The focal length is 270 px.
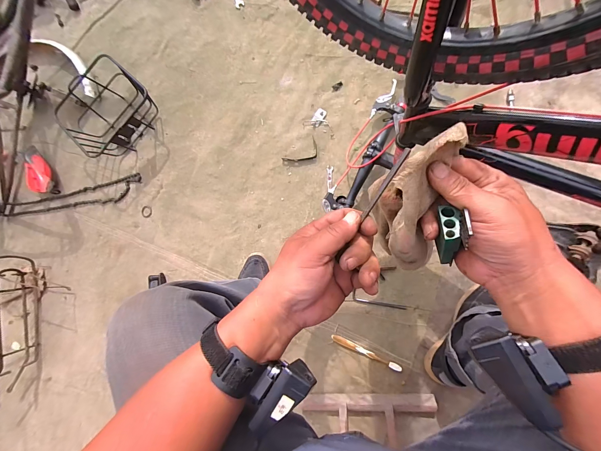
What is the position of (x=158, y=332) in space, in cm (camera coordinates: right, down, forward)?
(-15.7, 11.9, 30.2)

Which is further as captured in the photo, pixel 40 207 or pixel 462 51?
pixel 40 207

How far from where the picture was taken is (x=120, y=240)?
0.881m

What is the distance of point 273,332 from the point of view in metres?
0.258

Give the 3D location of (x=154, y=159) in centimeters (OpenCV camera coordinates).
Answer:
(-46.3, -20.9, 86.3)

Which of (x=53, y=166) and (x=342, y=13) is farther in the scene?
(x=53, y=166)

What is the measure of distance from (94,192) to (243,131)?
0.517 metres

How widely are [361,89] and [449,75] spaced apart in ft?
1.594

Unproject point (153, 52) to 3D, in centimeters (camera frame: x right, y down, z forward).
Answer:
(-47.9, -56.4, 89.1)

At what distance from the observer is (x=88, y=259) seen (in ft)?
2.875

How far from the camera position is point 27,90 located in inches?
33.85

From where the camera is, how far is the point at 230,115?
0.839 m

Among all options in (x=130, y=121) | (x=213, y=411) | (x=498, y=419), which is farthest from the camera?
(x=130, y=121)

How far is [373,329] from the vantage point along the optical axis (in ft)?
2.314

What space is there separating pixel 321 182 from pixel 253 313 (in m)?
0.575

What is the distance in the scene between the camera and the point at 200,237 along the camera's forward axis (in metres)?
0.813

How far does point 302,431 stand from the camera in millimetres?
377

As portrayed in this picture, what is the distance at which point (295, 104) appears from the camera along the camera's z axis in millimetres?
813

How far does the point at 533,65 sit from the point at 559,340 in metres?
0.271

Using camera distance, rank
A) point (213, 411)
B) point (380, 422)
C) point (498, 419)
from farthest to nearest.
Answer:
1. point (380, 422)
2. point (498, 419)
3. point (213, 411)

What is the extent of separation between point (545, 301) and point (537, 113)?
0.945 ft

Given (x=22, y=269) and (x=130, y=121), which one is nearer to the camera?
(x=130, y=121)

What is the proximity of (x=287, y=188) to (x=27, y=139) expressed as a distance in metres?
0.867
